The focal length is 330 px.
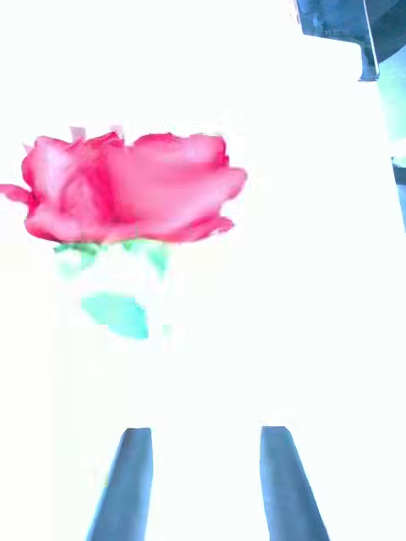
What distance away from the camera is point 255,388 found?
0.938 feet

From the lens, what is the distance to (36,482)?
237 mm

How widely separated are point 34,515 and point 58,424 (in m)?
0.065

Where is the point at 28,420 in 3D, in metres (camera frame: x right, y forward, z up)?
(-0.122, 0.236, -0.107)

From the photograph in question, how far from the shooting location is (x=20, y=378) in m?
0.234

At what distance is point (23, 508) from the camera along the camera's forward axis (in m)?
0.234

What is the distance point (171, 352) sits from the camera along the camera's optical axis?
265 mm

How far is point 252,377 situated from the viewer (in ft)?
0.935

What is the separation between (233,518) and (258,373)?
0.124 metres

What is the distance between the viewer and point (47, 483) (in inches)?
9.40

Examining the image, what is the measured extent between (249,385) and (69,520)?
16.8 centimetres

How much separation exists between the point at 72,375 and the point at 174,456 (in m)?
0.104

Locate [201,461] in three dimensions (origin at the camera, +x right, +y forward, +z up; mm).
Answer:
(3, 270, -155)

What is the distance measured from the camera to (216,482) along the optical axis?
10.83 inches

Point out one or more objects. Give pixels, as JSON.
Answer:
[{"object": "red rose bloom", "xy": [126, 191]}]
